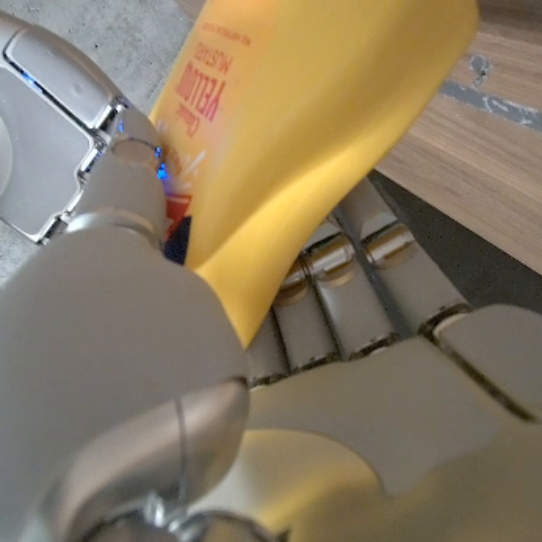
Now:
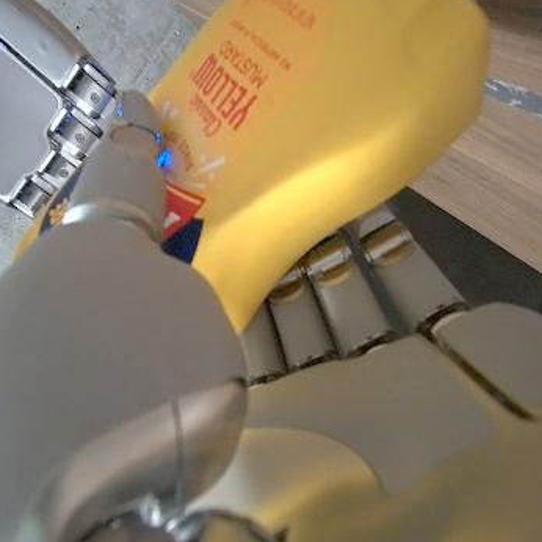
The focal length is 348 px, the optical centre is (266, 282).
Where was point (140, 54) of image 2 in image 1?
[154, 69]
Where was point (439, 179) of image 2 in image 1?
[449, 190]
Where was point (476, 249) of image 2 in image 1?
[488, 259]
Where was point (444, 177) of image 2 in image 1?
[454, 189]
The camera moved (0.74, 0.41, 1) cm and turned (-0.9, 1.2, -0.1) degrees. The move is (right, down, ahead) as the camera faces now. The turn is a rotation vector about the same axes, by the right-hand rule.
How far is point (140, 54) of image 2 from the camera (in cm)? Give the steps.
Same point in image 1: (154, 69)
Lens distortion: small, but non-square pixels can throw off triangulation
Depth ≈ 67.1 cm
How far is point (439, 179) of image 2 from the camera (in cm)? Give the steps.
Same point in image 1: (449, 190)
Lens distortion: small, but non-square pixels can throw off triangulation
Depth ≈ 39.9 cm
